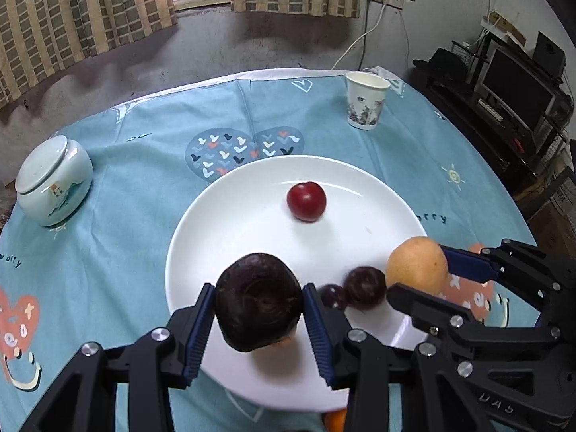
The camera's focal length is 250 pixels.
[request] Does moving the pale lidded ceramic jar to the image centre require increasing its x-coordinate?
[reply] Yes.
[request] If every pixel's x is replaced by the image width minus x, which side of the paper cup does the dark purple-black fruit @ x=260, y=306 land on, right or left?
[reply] Right.
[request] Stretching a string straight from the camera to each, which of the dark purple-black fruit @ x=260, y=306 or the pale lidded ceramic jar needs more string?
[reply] The pale lidded ceramic jar.
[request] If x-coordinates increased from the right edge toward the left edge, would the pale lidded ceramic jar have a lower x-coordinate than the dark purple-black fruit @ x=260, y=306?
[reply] No.
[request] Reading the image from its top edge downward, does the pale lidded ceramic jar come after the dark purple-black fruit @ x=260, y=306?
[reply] No.
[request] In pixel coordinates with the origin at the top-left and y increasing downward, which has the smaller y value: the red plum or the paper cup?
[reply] The paper cup.
